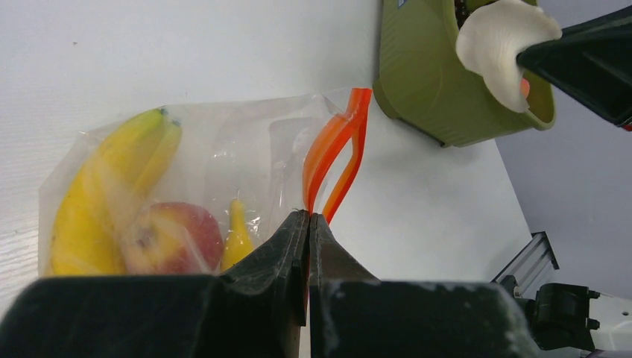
How far do you reckon pixel [154, 14] is from pixel [270, 96] in cm? 15.5 cm
How far do you reckon pixel [448, 272] is from pixel [253, 80] in cm? 42.9 cm
How far do you reckon pixel [522, 206] is from pixel [264, 130] in cm? 70.2 cm
the depth at pixel [154, 14] in cm? 35.7 cm
Estimate depth: pixel [253, 80]. Use cm. 41.0 cm
From the camera, how far is pixel [270, 96] in cm? 41.8 cm
